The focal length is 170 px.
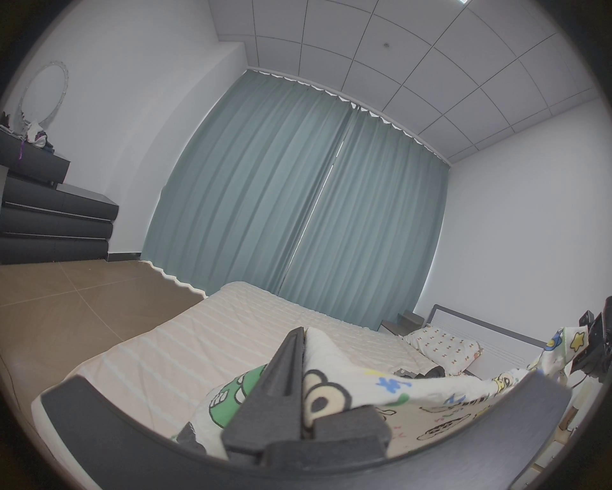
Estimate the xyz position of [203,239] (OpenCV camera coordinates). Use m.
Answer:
(-1.037, -0.053, 1.533)

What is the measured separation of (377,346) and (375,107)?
265.6 cm

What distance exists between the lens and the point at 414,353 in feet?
3.315

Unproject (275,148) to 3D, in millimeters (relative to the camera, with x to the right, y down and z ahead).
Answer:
(-318, -1025, 1605)

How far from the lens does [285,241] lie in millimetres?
1600

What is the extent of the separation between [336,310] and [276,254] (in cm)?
84.9

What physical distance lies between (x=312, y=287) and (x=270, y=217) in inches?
31.84

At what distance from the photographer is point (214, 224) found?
5.072ft

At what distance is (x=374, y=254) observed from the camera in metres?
1.695

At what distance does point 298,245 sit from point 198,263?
1061 mm

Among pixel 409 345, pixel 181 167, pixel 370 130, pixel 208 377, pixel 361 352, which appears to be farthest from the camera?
pixel 370 130

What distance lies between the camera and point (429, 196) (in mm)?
1808

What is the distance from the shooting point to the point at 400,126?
175.0cm

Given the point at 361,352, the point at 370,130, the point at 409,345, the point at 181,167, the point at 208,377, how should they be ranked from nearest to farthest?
the point at 208,377 < the point at 361,352 < the point at 409,345 < the point at 181,167 < the point at 370,130

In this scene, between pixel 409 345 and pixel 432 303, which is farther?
pixel 432 303

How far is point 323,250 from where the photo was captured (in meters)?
1.638

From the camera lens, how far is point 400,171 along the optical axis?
1764mm

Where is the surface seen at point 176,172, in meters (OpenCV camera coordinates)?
(-1.457, -0.816, 1.493)

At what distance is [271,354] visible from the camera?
1.887 ft

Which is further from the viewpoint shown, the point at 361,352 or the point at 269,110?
the point at 269,110

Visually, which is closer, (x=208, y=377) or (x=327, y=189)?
(x=208, y=377)

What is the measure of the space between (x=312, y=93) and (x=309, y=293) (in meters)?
2.435

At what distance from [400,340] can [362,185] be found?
1618 mm
